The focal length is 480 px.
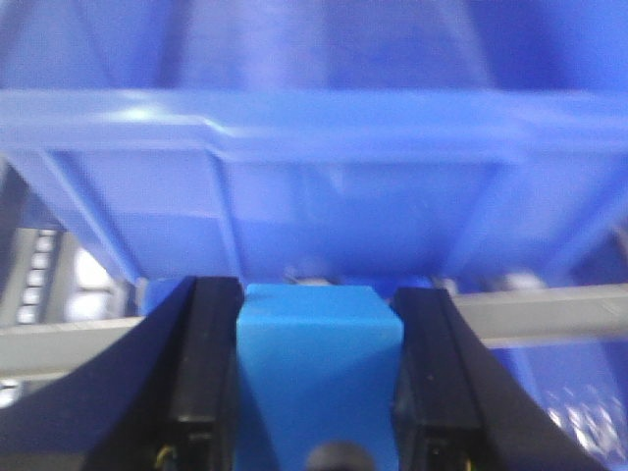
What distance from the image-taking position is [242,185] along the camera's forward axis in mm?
242

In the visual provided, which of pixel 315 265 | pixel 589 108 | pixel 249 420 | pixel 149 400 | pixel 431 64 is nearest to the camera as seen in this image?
pixel 149 400

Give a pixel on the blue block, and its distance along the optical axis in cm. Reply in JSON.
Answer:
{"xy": [320, 372], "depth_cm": 9.8}

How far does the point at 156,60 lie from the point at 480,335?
1.195 feet

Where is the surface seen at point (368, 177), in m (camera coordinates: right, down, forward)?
(0.032, -0.019, 0.238)

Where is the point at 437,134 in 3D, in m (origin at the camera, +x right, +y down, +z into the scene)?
(0.055, -0.033, 0.201)

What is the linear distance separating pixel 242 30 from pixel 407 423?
0.464m

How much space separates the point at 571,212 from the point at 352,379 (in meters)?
0.231

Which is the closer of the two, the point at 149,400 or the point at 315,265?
the point at 149,400

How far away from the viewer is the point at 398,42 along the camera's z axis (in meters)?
0.483

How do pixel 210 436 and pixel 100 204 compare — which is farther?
pixel 100 204

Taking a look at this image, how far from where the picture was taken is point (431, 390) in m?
0.080

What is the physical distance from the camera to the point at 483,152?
0.212 metres

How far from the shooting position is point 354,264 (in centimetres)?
31.6

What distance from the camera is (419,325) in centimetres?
9.7

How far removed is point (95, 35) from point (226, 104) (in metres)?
0.204

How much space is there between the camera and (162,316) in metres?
0.095

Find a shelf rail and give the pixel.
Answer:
[549,313]

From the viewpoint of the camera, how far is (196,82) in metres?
0.444
